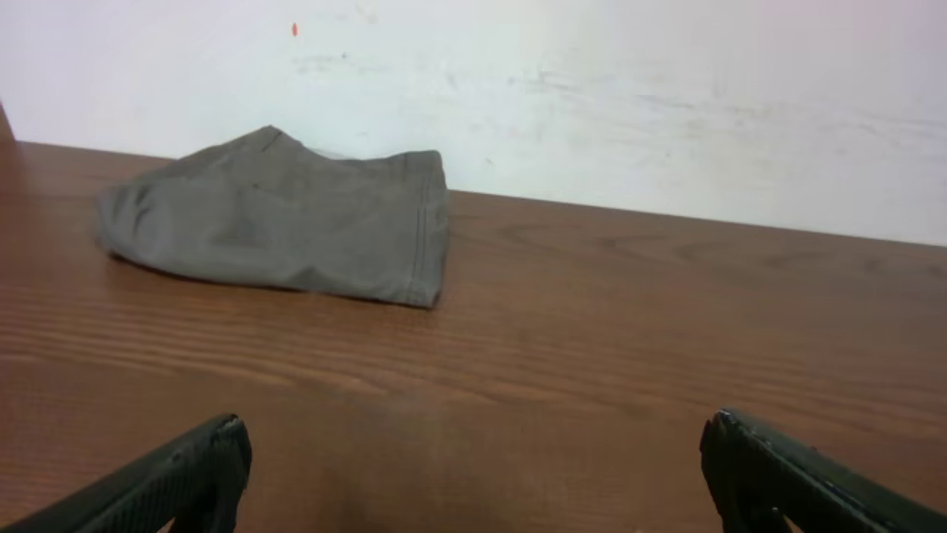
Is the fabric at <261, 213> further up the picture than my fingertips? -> yes
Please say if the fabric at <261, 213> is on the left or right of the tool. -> left
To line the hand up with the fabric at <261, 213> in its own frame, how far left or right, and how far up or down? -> left: 7.7 in, down: 2.9 in
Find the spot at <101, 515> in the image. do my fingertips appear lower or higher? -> higher
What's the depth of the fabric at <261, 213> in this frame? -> 17.0 in
